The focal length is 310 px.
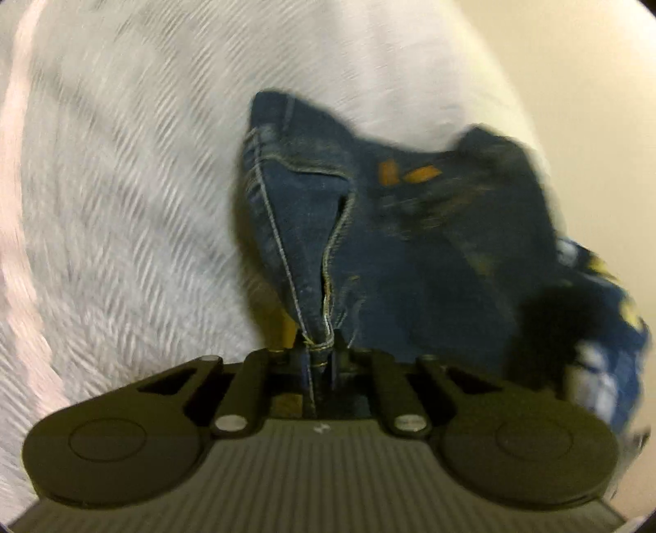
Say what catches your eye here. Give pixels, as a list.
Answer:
- blue jeans [394,246]
- plain cream wall [595,82]

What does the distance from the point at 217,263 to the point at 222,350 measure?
0.058 meters

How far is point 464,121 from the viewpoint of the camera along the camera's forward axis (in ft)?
1.246

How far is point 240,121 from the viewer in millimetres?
212

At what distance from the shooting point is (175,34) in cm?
16.7

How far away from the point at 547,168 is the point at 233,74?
568 millimetres

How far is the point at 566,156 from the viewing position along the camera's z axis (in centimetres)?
42.3

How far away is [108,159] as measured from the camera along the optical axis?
149 mm

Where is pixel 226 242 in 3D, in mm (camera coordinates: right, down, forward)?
(-70, -24, 204)

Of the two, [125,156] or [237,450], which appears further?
[125,156]

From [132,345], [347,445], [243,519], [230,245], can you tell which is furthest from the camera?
[230,245]

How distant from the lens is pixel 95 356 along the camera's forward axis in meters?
0.130

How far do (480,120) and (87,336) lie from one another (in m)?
0.548

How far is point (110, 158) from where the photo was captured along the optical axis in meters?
0.150

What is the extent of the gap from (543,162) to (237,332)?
1.996ft

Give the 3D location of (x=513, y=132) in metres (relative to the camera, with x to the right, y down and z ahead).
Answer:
(0.341, -0.264, 0.441)

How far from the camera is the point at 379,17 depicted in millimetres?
270

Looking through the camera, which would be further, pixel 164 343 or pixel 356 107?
pixel 356 107
